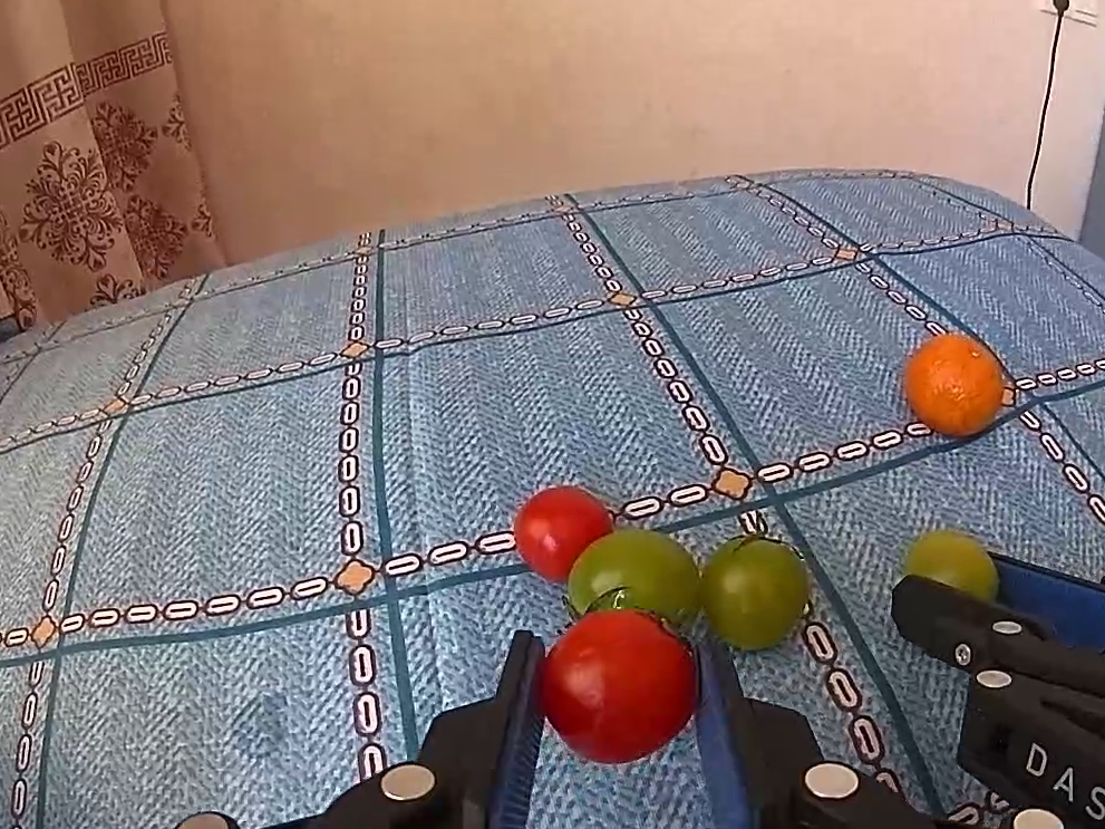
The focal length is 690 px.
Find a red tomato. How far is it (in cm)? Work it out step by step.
Location: (618, 685)
Endpoints: (564, 739), (670, 633)
Apparent size = sqrt((670 - 564)^2 + (739 - 633)^2) = 150 px
True size: about 2.5 cm
Distance = focal length * true size / apparent size = 690 * 2.5 / 150 = 11.5 cm
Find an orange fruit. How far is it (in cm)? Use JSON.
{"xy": [952, 383], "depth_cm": 22.1}
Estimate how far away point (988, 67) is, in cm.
93.9
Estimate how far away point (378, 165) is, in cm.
90.5
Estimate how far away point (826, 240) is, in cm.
35.2
